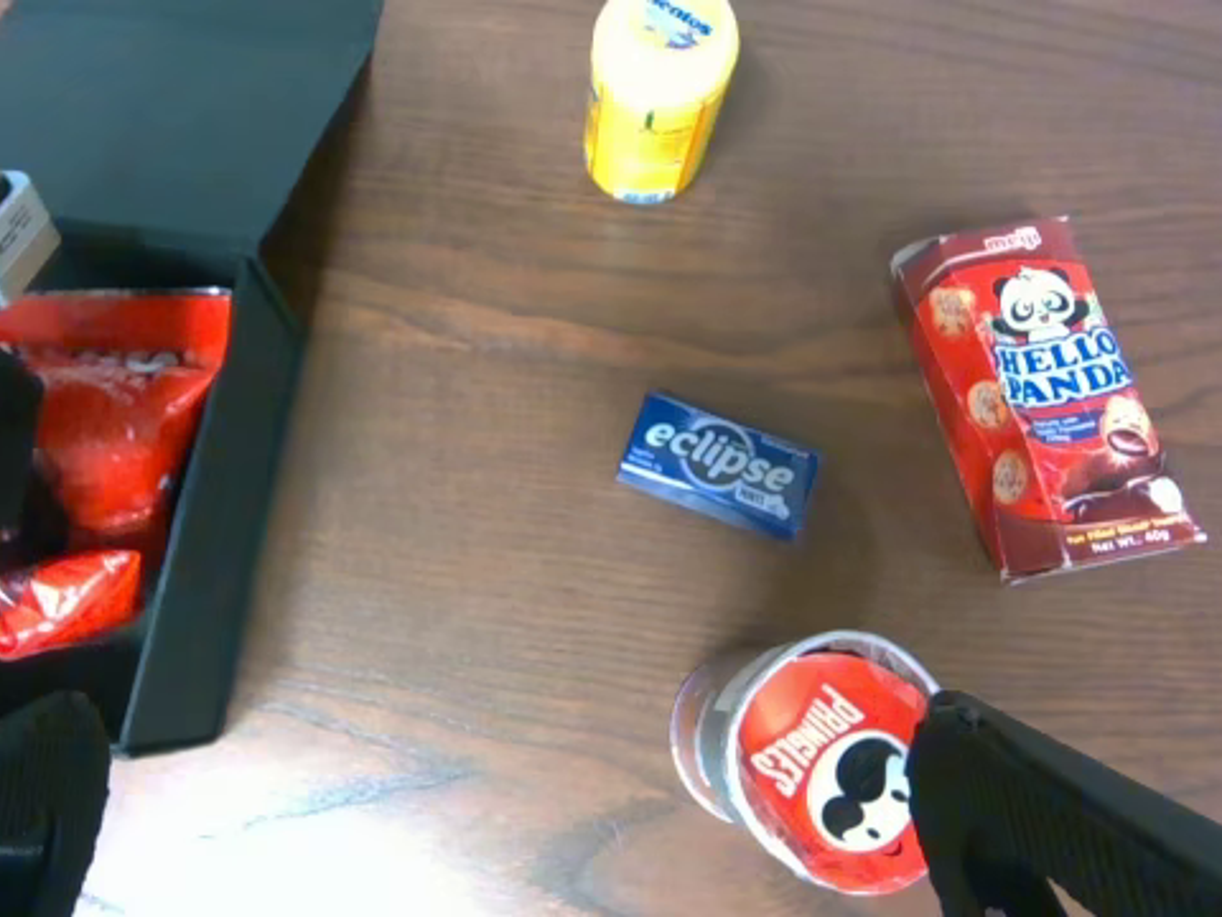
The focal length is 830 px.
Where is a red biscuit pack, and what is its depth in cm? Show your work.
Position in the image: (1029, 378)
Edge pixels: (960, 232), (1104, 561)
Apparent size = √((1104 - 960)² + (561 - 232)²) = 359 px
Physical size ≈ 14.0 cm
Depth = focal length · physical size / apparent size = 830 · 14.0 / 359 = 32.4 cm
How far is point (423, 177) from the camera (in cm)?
40.7
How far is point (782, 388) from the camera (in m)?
0.372
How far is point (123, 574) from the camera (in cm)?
28.2
